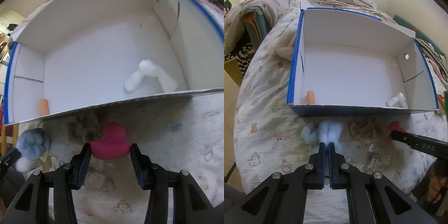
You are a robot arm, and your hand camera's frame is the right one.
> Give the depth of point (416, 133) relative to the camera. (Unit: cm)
25.8
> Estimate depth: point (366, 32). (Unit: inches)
8.9
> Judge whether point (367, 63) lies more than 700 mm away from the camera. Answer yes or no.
no
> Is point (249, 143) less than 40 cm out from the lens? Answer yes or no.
yes
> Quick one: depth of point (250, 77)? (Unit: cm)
21.9
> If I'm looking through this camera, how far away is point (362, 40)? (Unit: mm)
258
